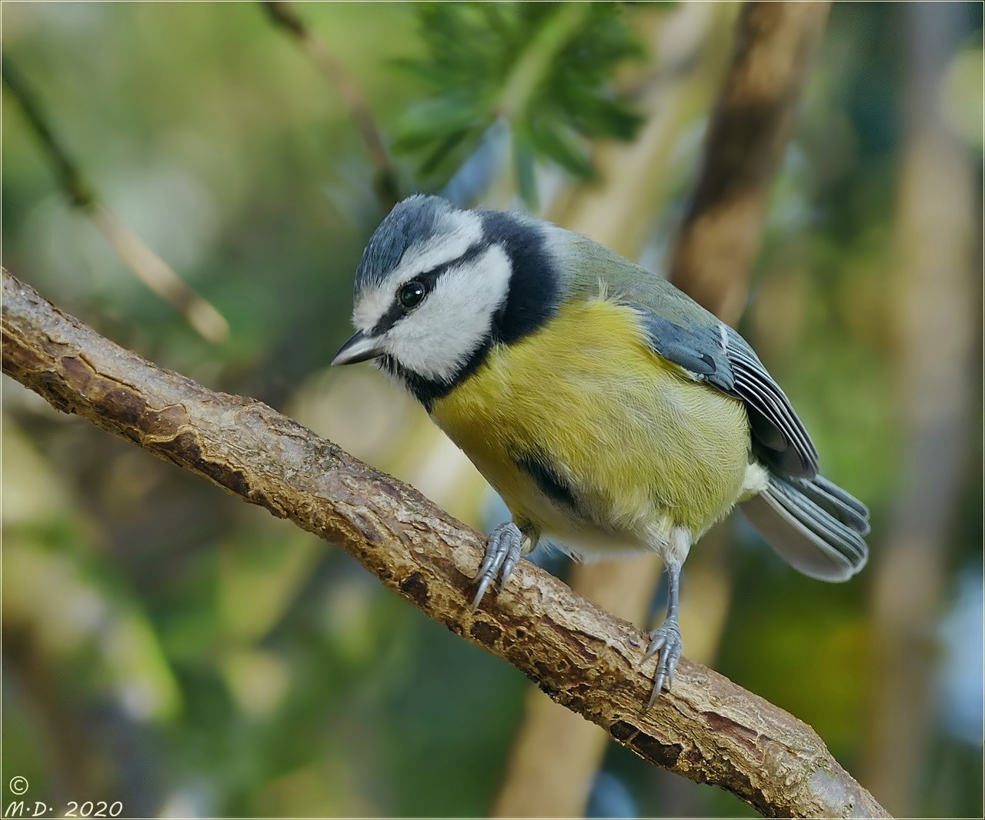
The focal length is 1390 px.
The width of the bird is six centimetres.
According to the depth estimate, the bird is twenty-three centimetres from the camera.
